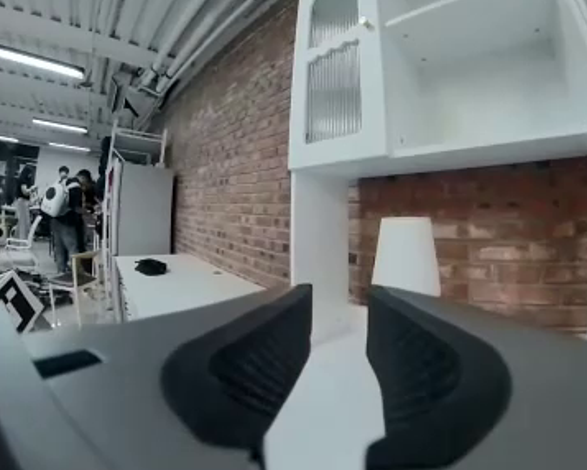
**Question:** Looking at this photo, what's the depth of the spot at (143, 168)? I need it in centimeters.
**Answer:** Looks like 228.2 cm.

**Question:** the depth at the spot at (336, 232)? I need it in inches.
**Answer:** The depth is 31.4 in.

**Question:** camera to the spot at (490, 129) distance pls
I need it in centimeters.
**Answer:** Somewhere near 45.9 cm.

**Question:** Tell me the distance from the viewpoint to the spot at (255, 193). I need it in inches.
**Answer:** I'd say 54.6 in.

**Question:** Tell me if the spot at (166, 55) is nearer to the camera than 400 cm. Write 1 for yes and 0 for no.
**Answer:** 1

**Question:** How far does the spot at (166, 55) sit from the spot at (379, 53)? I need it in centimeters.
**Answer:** That's roughly 246.8 cm.

